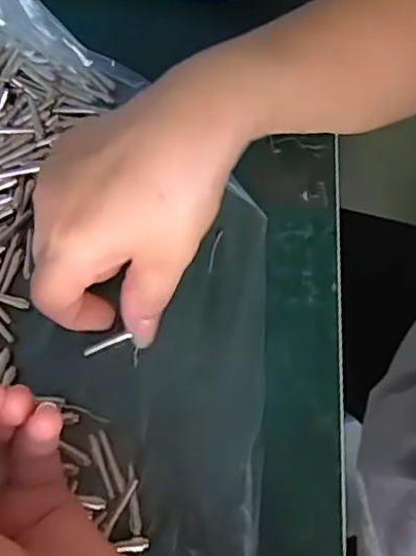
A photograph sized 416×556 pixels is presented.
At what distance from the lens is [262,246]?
335mm

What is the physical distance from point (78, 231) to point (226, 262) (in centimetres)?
10.3

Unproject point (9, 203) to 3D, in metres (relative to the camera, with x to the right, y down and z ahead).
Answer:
(-0.112, -0.043, 0.344)

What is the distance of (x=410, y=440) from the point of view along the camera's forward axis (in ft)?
1.369

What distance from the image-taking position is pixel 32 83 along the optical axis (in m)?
0.369

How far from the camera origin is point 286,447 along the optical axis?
1.008 ft

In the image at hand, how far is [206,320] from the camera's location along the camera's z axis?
13.05 inches

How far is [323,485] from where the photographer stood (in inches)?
11.85

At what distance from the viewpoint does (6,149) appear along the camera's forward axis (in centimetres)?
34.9

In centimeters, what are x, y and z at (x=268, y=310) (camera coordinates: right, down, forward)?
(3.1, 1.5, 32.9)

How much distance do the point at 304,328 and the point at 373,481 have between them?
6.44 inches

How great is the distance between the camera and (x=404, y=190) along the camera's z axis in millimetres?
1159

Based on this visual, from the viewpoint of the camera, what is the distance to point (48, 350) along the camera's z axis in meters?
0.331

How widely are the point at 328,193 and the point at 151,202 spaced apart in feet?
0.429

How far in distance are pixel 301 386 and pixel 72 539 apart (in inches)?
4.90

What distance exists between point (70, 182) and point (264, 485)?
16.3 centimetres

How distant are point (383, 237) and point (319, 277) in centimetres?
30.0

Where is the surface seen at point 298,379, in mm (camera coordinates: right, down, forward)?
(44, 48, 318)
